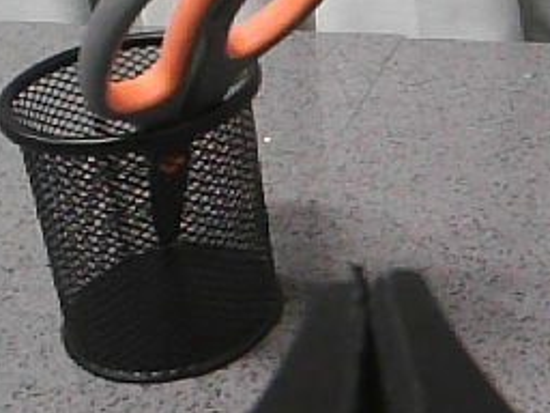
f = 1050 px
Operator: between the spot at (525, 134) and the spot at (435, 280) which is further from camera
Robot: the spot at (525, 134)
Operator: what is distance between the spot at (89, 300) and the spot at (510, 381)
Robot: 14.4 centimetres
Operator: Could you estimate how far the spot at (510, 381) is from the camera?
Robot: 35.6 centimetres
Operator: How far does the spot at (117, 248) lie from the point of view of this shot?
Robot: 35.5 centimetres
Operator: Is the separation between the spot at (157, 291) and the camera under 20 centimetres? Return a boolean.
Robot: false
